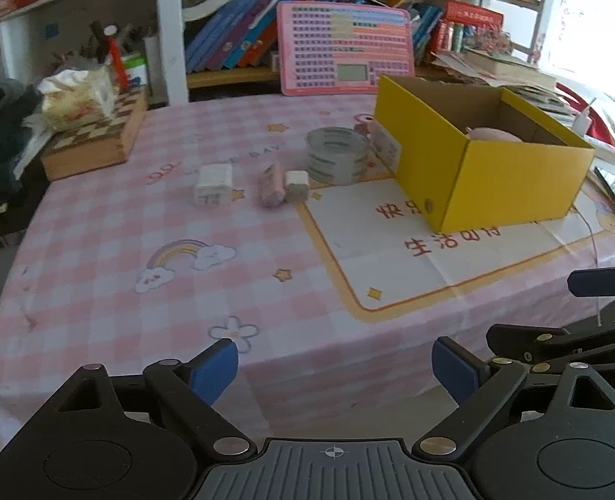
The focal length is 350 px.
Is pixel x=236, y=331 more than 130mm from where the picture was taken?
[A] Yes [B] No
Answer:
[A] Yes
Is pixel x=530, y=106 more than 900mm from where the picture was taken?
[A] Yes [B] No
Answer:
[B] No
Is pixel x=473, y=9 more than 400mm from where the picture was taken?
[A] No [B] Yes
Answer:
[B] Yes
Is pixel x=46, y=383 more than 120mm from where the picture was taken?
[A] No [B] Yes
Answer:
[B] Yes
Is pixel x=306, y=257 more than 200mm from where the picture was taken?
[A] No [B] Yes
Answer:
[B] Yes
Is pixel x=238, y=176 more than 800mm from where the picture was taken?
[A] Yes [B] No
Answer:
[B] No
